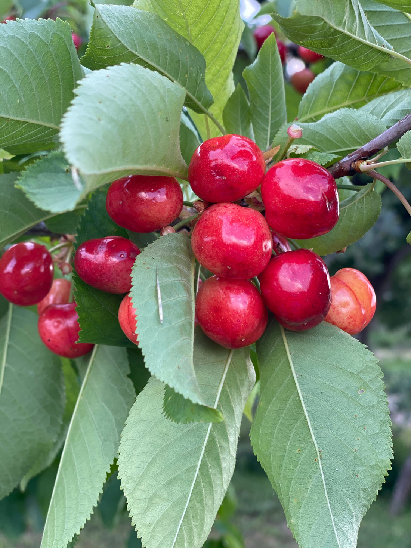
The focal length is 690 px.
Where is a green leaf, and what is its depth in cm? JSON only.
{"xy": [172, 310], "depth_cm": 19.3}
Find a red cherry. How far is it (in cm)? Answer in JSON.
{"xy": [299, 199], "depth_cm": 20.0}
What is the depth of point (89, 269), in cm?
22.0
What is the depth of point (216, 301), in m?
0.212
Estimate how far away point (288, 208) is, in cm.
20.3
